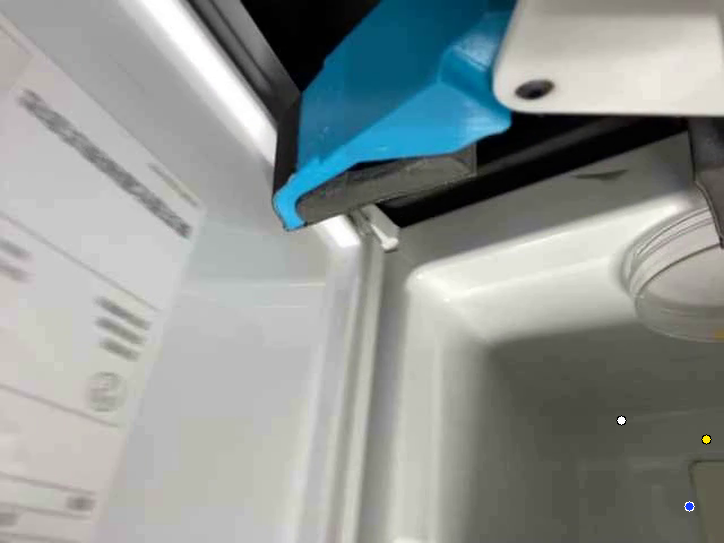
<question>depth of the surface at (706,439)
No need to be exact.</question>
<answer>About 39 cm from the camera.</answer>
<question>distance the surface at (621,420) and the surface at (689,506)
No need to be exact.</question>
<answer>It's about 7 cm.</answer>
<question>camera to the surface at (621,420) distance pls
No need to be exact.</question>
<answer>I'd estimate 42 cm.</answer>
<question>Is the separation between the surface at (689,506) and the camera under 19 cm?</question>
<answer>No.</answer>
